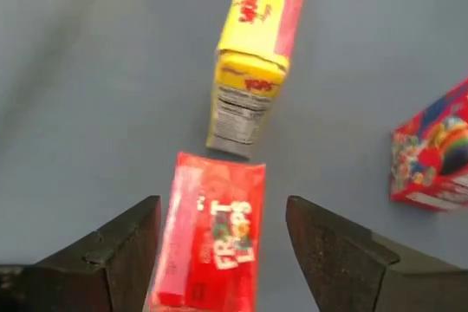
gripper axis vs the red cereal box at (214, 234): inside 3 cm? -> Yes.
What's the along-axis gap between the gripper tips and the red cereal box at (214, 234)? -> Around 0.9 cm to go.
